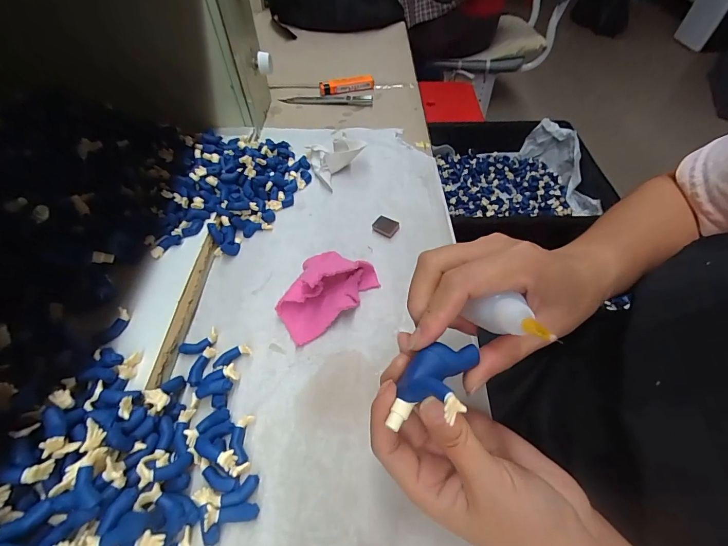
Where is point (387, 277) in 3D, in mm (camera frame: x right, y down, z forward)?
(21, 4, 312)

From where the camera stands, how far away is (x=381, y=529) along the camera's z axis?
7.89 inches

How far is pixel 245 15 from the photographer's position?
0.40 m

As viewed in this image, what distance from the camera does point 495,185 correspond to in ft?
2.43

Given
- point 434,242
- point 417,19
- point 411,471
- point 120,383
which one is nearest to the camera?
point 411,471

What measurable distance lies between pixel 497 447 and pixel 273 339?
17.3cm

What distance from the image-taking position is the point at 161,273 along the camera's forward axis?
0.989ft

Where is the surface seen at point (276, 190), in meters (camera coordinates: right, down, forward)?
(-0.092, -0.087, 0.369)

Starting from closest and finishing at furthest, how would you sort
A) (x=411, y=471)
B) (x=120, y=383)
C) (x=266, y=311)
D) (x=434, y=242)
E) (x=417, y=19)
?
(x=411, y=471) < (x=120, y=383) < (x=266, y=311) < (x=434, y=242) < (x=417, y=19)

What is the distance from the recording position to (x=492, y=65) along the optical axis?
109.9 centimetres

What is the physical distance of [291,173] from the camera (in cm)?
39.3

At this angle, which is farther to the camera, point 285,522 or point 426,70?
point 426,70

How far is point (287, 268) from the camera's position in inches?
12.58

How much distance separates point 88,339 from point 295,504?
18.4 centimetres

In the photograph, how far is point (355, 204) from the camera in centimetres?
37.1

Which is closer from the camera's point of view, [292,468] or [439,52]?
[292,468]

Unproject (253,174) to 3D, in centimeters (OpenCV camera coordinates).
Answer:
(-11.2, -10.0, 35.5)

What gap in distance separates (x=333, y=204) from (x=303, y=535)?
0.28 meters

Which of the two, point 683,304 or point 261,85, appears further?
point 261,85

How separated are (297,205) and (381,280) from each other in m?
0.13

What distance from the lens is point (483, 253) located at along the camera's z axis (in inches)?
7.22

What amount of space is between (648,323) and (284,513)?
24.5cm

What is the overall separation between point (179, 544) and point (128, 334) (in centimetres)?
14.7
